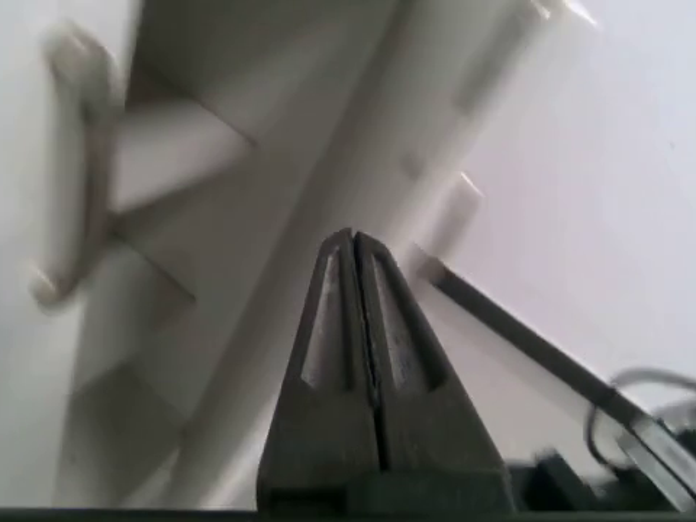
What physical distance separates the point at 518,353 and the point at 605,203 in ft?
1.162

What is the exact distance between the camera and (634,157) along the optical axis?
931 mm

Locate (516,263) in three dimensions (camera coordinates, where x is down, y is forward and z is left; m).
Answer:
(0.005, 1.082, -0.369)

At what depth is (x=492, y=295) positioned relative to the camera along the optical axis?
3.551ft

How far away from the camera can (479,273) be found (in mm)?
1063

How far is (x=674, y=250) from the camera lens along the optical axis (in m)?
0.944

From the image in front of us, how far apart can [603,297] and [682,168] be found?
0.948 feet

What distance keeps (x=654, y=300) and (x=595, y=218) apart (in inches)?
8.05

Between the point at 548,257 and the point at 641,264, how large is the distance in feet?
0.563

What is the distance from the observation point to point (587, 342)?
1042mm

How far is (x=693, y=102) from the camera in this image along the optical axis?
0.843m

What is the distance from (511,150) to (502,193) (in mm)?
92

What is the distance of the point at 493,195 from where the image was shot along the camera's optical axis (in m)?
1.044

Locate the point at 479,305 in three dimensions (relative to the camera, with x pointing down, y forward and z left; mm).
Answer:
(98, 1075, -285)

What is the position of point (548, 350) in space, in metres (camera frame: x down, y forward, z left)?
(0.194, 1.060, -0.431)

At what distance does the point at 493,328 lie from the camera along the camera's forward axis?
1.077 metres

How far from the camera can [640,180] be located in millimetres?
939

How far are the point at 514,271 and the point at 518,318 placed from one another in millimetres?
103
